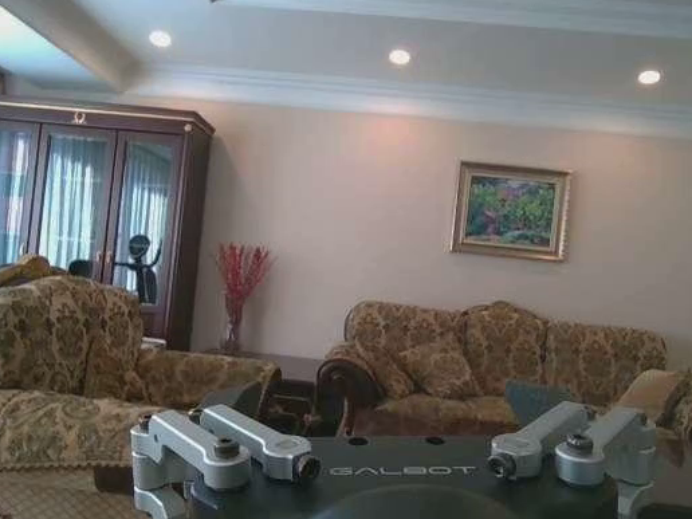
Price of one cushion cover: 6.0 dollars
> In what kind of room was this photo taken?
It was taken in a living room.
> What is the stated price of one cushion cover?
6.0 dollars
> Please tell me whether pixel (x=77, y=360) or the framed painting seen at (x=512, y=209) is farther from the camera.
framed painting seen at (x=512, y=209)
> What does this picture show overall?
A robot gripper's view of a living room with patterned sofas, a glass-fronted cabinet, a vase of red stems and a framed painting on the wall.
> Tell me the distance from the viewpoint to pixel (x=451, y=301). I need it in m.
3.7
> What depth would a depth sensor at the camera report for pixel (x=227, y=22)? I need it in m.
3.1
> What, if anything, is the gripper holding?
The gripper doesn't appear to be holding anything.
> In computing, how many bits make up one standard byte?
Eight bits
